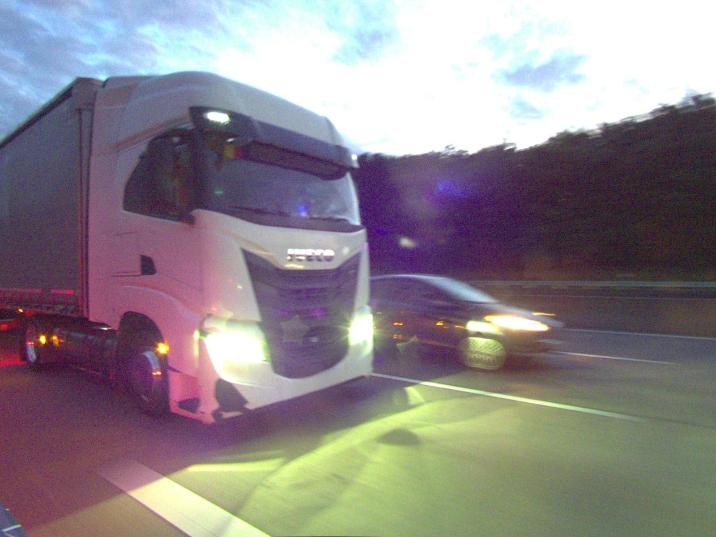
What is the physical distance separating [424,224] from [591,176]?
45.8 feet

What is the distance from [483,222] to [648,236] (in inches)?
457

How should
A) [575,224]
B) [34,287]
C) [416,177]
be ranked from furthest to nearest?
[416,177] > [575,224] > [34,287]

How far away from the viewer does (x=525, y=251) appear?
38.2 meters

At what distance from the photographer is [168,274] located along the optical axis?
5615mm

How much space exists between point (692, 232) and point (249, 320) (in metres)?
35.5

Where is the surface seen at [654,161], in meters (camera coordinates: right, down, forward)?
(20.61, -7.26, 32.51)

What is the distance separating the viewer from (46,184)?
21.2ft

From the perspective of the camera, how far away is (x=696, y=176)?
31.3 metres

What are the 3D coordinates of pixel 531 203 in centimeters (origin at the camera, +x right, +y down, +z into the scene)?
(1442, -524, 3826)

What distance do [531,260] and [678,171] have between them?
11.3m

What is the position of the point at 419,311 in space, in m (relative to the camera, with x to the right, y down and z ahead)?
(1.16, 0.80, 8.58)

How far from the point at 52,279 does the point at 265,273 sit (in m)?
3.06

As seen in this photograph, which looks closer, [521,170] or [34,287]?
[34,287]

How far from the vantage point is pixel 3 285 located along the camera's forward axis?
25.0 feet

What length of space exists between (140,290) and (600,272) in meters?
36.4

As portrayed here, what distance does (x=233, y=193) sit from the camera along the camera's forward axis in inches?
267

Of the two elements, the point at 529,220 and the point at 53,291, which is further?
the point at 529,220

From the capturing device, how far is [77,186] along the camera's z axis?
206 inches

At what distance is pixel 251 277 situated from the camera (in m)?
6.58

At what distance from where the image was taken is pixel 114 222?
5240 mm

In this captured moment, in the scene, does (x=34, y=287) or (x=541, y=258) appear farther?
(x=541, y=258)

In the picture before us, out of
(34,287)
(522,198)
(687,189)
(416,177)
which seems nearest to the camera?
(34,287)
